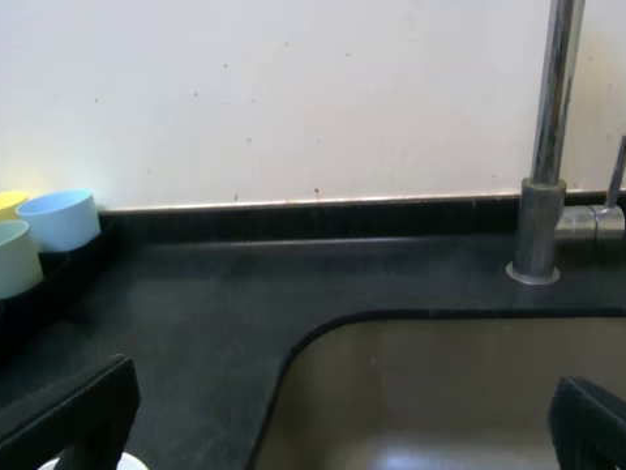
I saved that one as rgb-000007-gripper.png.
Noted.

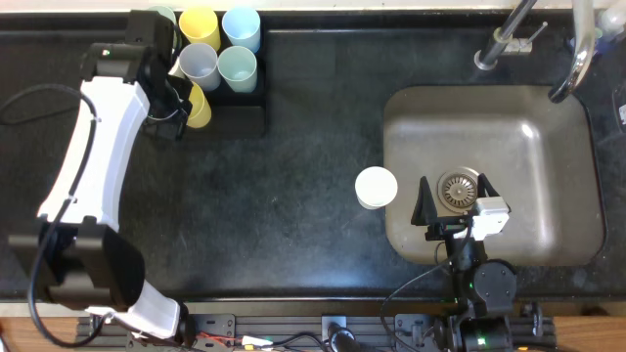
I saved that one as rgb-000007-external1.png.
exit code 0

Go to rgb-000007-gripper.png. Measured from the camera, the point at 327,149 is 0.54 meters away.
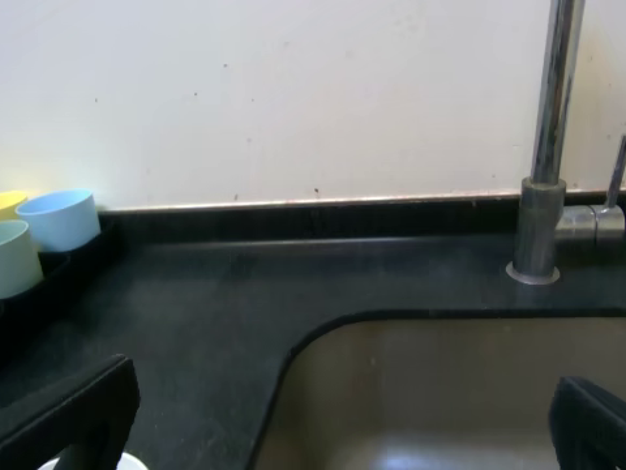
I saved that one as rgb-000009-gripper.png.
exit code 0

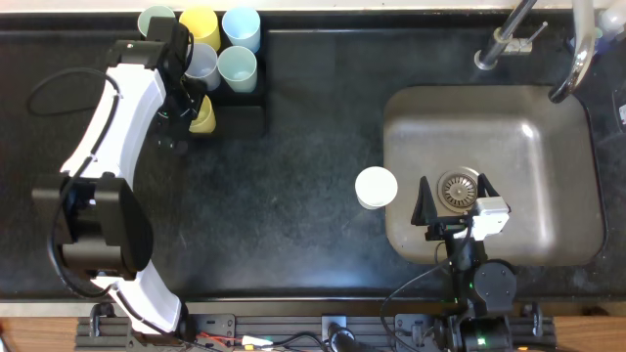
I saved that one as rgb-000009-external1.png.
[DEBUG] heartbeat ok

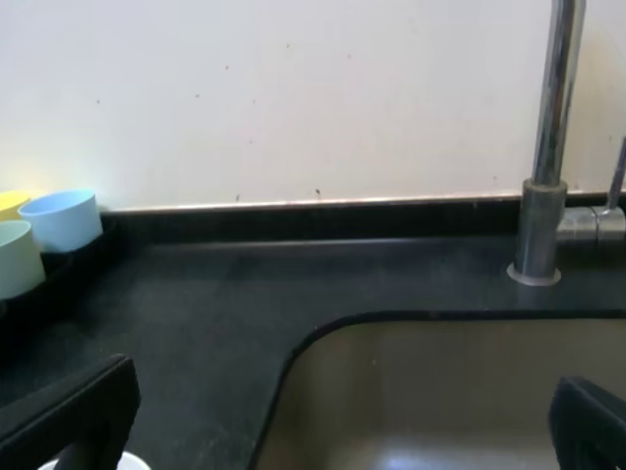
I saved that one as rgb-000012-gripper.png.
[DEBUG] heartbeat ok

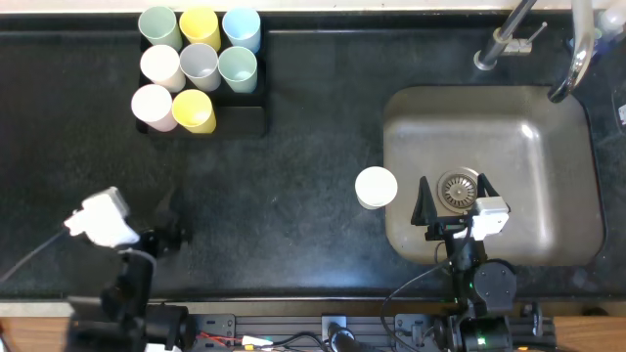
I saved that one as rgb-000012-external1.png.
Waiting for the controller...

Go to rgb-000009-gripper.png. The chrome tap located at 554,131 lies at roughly 0.36 meters from the camera.
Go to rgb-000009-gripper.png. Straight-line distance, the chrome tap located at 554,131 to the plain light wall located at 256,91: 0.33 meters.
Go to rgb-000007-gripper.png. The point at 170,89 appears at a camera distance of 0.53 meters.
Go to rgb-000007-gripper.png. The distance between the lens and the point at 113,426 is 0.09 meters.
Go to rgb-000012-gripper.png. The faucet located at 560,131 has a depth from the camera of 0.36 meters.
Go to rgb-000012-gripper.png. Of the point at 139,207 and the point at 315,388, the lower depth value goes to the point at 315,388.
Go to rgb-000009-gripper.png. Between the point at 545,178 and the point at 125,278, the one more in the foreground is the point at 545,178.
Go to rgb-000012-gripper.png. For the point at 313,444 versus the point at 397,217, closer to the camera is the point at 313,444.
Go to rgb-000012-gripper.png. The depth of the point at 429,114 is 0.50 meters.
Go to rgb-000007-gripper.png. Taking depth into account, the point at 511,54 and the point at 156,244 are 0.50 meters apart.
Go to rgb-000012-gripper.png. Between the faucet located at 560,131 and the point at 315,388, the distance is 0.31 meters.
